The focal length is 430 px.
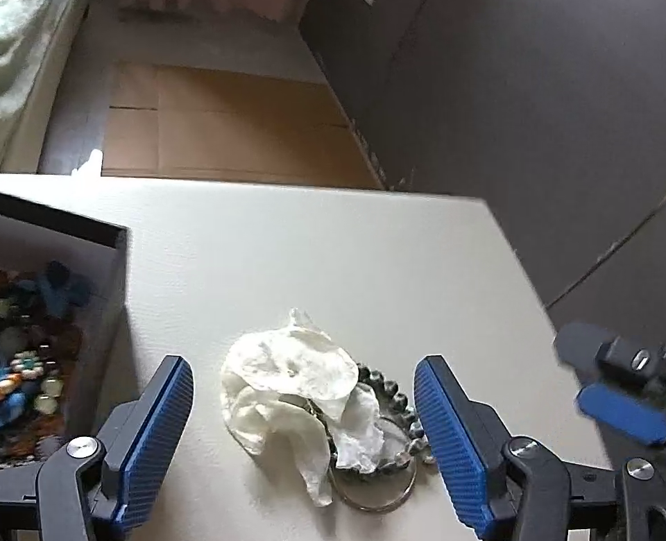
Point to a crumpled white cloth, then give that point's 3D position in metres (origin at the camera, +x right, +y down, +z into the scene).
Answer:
(291,380), at (-0.019, 0.051, 0.194)

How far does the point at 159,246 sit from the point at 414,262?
16.6 centimetres

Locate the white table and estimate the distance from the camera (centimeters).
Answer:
(298, 255), 25.4 centimeters

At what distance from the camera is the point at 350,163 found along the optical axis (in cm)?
108.1

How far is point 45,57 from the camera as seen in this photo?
0.522m

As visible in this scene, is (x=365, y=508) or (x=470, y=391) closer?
(x=365, y=508)

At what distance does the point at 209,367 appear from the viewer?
0.194 metres

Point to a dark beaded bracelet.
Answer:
(392, 390)

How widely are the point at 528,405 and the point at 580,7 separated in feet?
2.186

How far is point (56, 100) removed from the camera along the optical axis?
819mm

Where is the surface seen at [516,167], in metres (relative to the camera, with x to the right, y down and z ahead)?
(0.336, -0.182, 0.709)

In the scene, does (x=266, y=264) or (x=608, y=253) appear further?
(x=608, y=253)

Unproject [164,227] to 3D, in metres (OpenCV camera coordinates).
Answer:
(-0.095, -0.024, 0.227)

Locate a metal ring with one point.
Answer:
(378, 498)

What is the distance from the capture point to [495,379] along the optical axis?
0.838ft

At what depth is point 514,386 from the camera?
0.257 meters

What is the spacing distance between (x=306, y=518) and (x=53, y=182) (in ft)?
0.753

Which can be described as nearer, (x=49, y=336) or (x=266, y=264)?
(x=49, y=336)

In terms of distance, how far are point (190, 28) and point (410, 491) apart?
147.3cm

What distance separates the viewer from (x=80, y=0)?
78.1 cm

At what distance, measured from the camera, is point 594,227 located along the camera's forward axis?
1.891 ft
